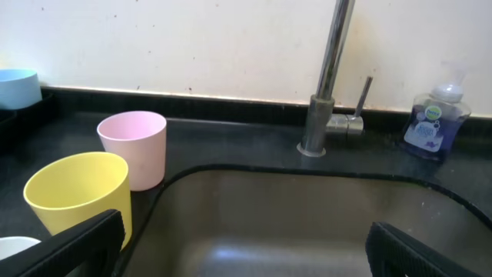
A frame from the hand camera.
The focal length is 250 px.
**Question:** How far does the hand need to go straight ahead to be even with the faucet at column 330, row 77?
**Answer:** 30.0cm

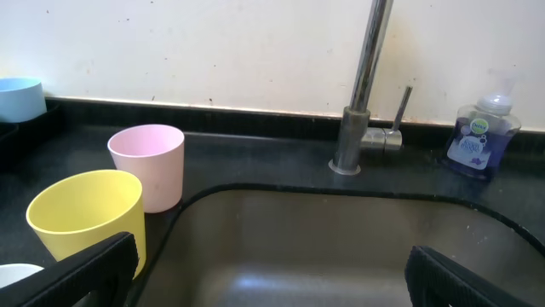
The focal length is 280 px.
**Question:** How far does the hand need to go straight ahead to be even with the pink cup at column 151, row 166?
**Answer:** 16.6cm

